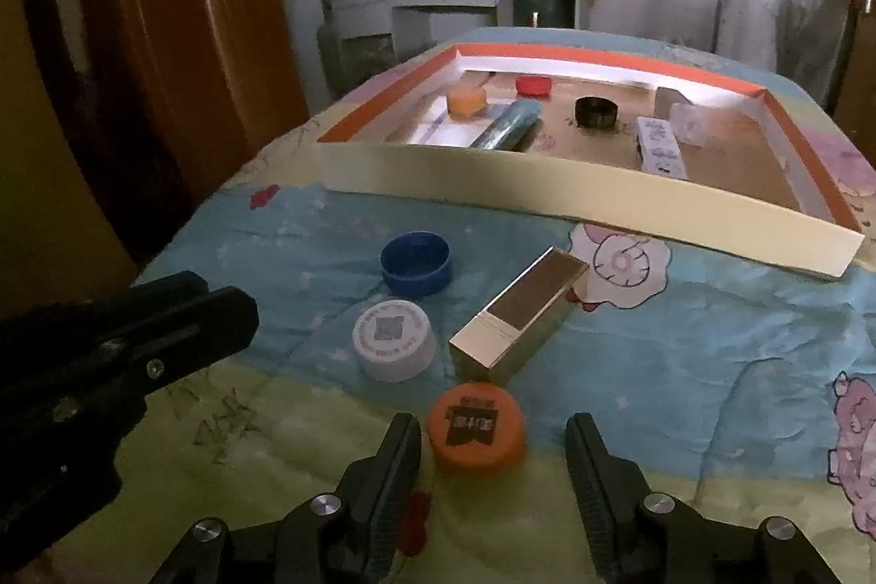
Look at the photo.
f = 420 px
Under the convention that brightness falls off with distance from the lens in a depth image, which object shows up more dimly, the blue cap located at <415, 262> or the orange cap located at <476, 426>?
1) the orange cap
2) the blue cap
2
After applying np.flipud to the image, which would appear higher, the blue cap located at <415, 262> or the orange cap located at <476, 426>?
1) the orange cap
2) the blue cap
1
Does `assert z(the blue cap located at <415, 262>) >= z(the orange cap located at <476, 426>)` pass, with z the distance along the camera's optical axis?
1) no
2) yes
2
